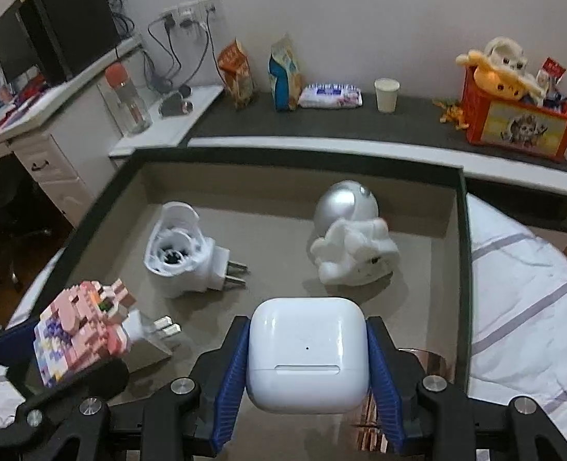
Given pixel <403, 257> and pixel <505, 115>, return the one farther from the camera.
Answer: pixel <505, 115>
From the camera's point of view, is pixel <138, 313> or pixel <73, 182> farther away?
Answer: pixel <73, 182>
In this photo, does pixel <111, 388> lie less than 24 cm from the point the shot was taken from? True or false?
Answer: true
Which is the more distant of pixel <148, 194> and pixel <68, 368>?
Answer: pixel <148, 194>
what is distance between pixel <73, 182> and pixel <505, 115>
In centimeters, please.
Answer: about 129.5 cm
